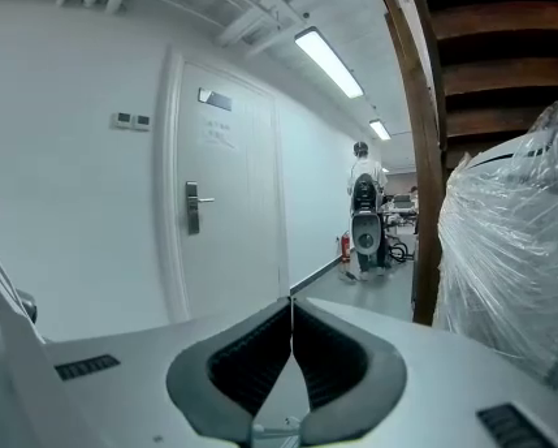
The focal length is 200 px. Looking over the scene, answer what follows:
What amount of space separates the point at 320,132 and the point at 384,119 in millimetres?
2067

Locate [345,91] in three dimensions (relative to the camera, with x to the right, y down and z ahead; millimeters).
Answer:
(809, -1617, 2002)

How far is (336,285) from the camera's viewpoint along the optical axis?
7.617 feet

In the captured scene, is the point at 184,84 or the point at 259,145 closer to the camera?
the point at 184,84

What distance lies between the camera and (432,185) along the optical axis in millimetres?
985

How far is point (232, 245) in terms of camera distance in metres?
1.568

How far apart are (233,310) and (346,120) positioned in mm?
3684

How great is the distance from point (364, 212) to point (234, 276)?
5.004 feet

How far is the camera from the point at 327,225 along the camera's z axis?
2.761 meters

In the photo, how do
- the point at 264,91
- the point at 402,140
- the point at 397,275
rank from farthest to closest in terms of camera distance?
the point at 402,140 > the point at 397,275 > the point at 264,91

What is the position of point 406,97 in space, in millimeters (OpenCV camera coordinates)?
(845, -828, 982)

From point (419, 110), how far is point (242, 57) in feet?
5.359

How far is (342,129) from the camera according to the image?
10.480 feet

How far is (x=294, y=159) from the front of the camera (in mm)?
2133

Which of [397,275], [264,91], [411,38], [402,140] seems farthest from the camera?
[402,140]

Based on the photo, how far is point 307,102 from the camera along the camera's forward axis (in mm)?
2321

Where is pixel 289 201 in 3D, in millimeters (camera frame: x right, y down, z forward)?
(112, -244, 2093)

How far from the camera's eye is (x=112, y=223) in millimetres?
933

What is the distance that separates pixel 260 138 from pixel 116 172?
123.0 cm

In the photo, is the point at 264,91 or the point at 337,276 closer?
the point at 264,91

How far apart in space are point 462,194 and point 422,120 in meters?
0.954

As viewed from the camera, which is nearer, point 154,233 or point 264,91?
point 154,233

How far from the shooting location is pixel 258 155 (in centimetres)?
172.3
